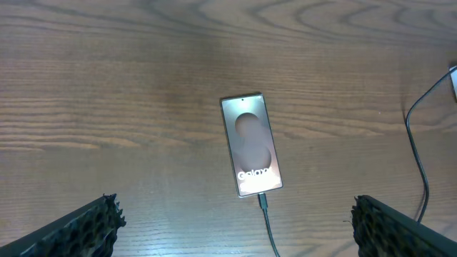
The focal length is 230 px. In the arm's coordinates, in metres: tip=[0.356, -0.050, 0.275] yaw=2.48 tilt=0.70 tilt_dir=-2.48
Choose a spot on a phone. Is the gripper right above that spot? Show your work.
Phone: pixel (245, 114)
Going straight down, the gripper lands at: (193, 187)
Error right in the image: about 0.080 m
Error up in the image: about 0.120 m
Image right, in the arm's axes = (cos(yaw), sin(yaw)) = (cos(2.48), sin(2.48)) = (-0.789, 0.614)
Image up, in the arm's axes = (-sin(yaw), cos(yaw)) = (-0.614, -0.789)
Move = error right * image right + error up * image up = 0.080 * (-0.789, 0.614) + 0.120 * (-0.614, -0.789) = (-0.137, -0.046) m
Target = tip + move = (0.356, -0.050) + (-0.137, -0.046) = (0.219, -0.096) m
Length of the move = sqrt((-0.137)^2 + (-0.046)^2) = 0.145 m
Lined up (within 0.02 m)? 0.145 >= 0.02, so no
